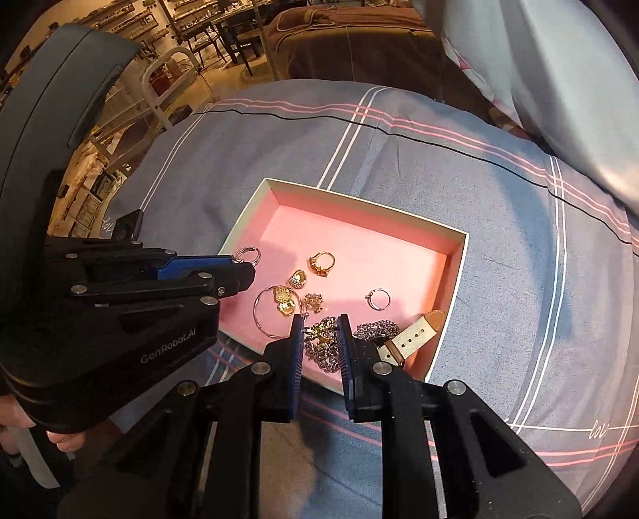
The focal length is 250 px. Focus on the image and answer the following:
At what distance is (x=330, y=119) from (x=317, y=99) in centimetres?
7.3

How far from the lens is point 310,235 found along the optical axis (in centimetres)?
25.4

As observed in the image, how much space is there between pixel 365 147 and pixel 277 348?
269 mm

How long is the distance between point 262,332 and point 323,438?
116 mm

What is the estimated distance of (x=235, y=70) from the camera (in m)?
2.12

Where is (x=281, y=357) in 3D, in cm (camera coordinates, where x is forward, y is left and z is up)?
(8.9, 1.4, -3.8)

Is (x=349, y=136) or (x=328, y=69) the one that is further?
(x=328, y=69)

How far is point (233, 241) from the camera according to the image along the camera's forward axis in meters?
0.22

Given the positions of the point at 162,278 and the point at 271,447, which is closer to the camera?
the point at 162,278

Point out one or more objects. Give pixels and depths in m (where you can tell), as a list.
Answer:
- open box (360,204): 0.207 m
- thin hoop (257,315)
- white strap (415,335): 0.148 m
- small silver ring (378,300)
- small gold sparkly ornament (321,333): 0.213 m
- silver chain (319,357)

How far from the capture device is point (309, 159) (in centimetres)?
29.3

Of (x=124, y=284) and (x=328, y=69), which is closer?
(x=124, y=284)

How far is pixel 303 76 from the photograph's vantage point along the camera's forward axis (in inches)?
34.38

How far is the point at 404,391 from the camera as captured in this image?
2.60 inches

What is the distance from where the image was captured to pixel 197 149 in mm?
349

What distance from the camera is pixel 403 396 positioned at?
6.4 cm

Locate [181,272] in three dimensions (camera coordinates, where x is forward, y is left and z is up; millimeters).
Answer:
(109, 68, -7)

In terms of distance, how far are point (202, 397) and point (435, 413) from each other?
7.9cm
